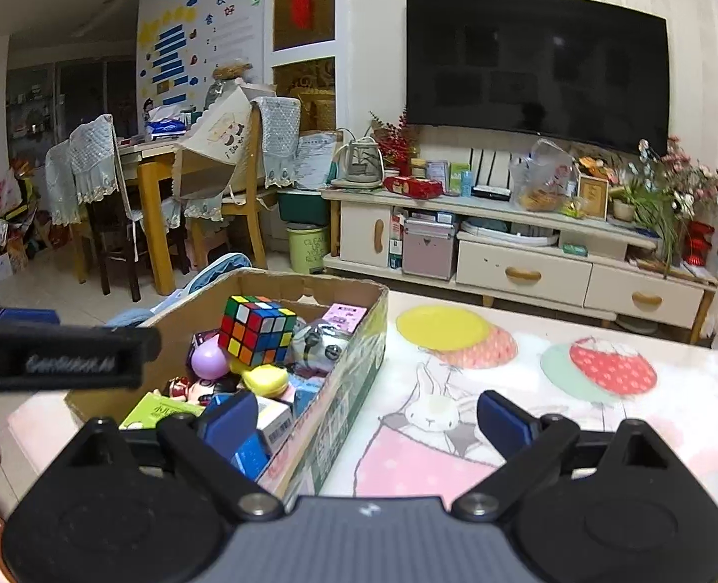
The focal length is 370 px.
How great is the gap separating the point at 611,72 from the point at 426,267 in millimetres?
1167

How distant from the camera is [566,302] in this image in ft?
3.979

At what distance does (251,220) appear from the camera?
5.148 ft

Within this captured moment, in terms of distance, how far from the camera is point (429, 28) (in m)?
1.293

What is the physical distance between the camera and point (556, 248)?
122.0cm

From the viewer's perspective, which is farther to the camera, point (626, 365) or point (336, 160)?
point (336, 160)

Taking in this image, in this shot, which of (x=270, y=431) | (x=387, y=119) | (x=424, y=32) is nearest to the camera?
(x=270, y=431)

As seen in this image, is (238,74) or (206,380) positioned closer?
(206,380)

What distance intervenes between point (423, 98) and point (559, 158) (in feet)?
2.115

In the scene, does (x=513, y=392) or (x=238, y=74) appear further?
(x=238, y=74)

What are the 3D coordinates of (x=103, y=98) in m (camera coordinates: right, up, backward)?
(-2.504, 1.905, -2.609)

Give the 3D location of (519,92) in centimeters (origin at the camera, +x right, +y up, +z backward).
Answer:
(64.7, 82.3, -125.5)

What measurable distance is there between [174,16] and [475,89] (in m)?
2.066

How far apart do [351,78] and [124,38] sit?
8.803ft

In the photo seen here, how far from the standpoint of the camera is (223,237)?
1.931 metres

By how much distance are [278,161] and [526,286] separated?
1.148 m

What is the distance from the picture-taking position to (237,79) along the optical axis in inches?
52.86

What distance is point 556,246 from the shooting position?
123.3 centimetres

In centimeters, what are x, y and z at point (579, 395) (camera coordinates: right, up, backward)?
(25.5, -12.0, -36.4)

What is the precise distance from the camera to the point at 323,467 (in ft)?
0.905

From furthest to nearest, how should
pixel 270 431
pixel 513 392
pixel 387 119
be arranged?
pixel 387 119 → pixel 513 392 → pixel 270 431

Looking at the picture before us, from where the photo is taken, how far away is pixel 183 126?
4.511ft

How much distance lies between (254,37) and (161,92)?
2.929 ft
